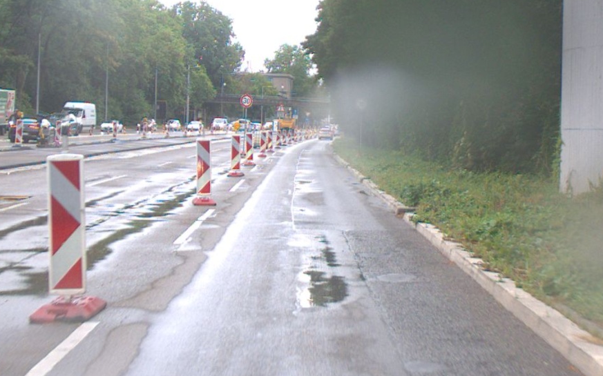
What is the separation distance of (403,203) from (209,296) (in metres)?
11.8

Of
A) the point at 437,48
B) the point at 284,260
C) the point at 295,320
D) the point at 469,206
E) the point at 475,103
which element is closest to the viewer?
the point at 295,320

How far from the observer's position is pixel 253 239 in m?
15.6

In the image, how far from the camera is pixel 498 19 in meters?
27.8

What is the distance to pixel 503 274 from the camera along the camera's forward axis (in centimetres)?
1100

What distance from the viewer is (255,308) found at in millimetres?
9796

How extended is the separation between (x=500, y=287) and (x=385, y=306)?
135 cm

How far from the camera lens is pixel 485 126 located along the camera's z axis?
111ft

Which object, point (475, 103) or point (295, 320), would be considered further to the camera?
point (475, 103)

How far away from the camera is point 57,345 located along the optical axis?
852 cm

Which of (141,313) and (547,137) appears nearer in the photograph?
(141,313)

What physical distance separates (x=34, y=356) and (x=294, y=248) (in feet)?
24.8

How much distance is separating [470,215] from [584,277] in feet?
20.9

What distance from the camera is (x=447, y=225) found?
1647 centimetres

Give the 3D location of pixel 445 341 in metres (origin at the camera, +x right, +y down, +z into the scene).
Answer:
(1.09, 1.11, 8.50)

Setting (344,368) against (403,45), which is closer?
(344,368)

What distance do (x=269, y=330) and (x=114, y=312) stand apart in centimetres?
142

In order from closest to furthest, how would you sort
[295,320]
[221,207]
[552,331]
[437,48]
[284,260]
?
1. [552,331]
2. [295,320]
3. [284,260]
4. [221,207]
5. [437,48]

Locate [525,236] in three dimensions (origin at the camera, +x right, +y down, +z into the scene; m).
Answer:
(2.73, 0.56, 13.56)

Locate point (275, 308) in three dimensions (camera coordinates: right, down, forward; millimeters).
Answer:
(-223, 992, 9768)

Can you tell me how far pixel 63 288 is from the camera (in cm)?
909

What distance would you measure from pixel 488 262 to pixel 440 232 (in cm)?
394

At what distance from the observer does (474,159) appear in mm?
32514
